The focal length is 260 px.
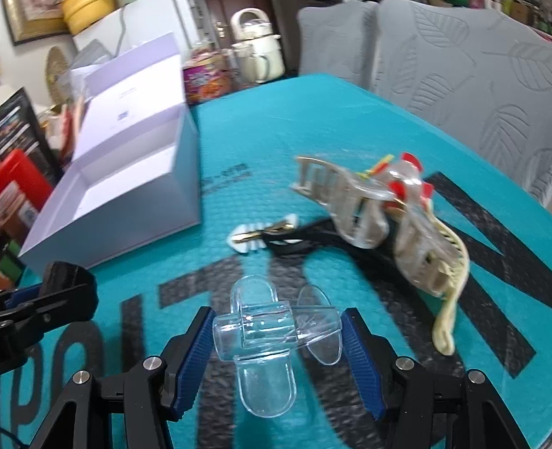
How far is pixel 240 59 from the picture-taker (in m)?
0.468

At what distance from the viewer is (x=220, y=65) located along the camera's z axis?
0.481 meters

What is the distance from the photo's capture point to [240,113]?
0.389 m

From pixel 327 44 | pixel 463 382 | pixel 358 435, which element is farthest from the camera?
pixel 327 44

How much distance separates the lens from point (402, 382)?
6.5 centimetres

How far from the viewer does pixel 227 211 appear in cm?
23.0

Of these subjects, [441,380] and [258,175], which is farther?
[258,175]

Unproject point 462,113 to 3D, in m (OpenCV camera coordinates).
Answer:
(0.292, -0.183, 0.303)

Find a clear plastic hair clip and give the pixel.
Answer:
[268,335]

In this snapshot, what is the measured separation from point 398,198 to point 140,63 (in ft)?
1.866

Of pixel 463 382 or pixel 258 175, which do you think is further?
pixel 258 175

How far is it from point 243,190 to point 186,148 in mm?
87

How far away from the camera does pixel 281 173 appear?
252 millimetres

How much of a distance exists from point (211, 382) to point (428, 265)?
13.3 cm

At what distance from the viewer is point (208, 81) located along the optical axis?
1.639ft

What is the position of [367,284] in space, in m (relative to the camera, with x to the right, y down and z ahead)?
(0.058, 0.037, 0.153)

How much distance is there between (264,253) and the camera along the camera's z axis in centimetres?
18.8

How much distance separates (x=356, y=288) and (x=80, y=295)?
0.169m

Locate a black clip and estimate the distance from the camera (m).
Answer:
(305, 243), 0.184 m
